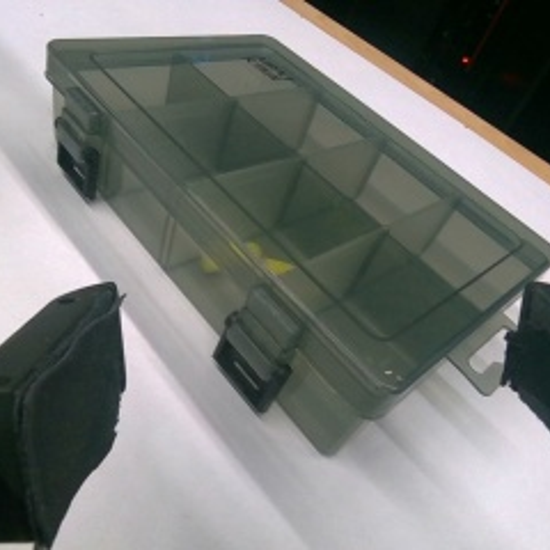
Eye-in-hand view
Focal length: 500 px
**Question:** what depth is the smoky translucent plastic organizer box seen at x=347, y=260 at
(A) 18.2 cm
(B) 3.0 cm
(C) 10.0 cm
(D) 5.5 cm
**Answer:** A

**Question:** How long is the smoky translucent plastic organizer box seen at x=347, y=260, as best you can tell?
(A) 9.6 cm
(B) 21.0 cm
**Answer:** B

